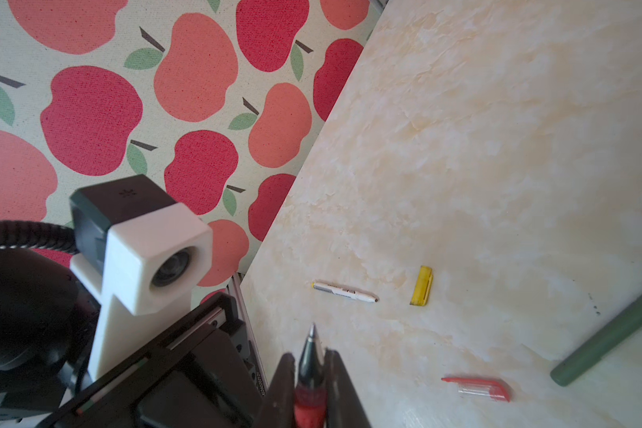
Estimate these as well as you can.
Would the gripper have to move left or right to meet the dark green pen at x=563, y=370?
Right.
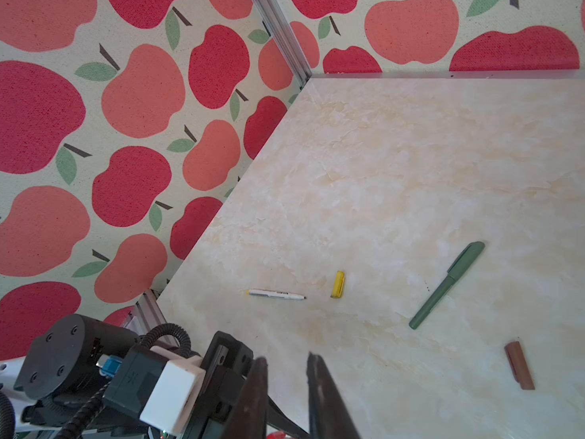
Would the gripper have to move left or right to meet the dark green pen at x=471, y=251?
Right.
